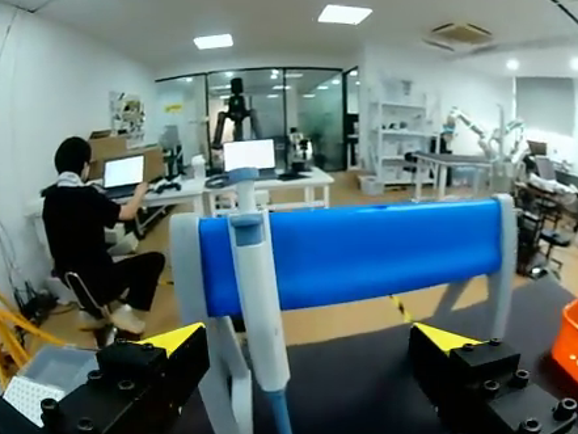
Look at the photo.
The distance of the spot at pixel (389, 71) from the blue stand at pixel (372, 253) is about 4.9 metres.
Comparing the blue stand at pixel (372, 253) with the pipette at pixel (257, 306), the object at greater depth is the blue stand.
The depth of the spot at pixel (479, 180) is 3.7 metres.
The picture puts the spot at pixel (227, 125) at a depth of 3.0 metres.
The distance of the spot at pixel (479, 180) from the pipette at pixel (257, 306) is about 4.7 metres.
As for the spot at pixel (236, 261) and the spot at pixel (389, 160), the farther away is the spot at pixel (389, 160).
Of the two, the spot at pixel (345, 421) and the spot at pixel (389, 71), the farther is the spot at pixel (389, 71).
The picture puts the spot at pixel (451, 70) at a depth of 4.0 metres.
